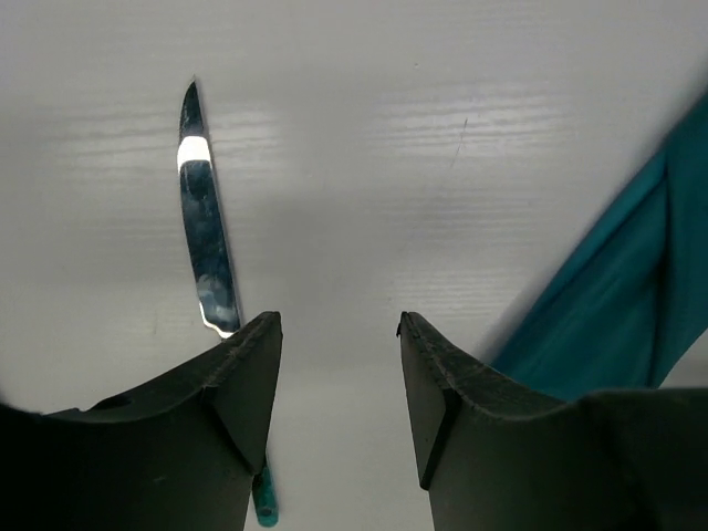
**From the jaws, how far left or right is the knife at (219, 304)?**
Something like 6 cm to the left.

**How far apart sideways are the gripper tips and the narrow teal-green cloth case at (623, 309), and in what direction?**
Close to 14 cm to the right.

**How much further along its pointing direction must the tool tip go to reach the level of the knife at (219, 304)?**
That'd be 4 cm.

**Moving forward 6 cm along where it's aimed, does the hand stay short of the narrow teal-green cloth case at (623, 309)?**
No

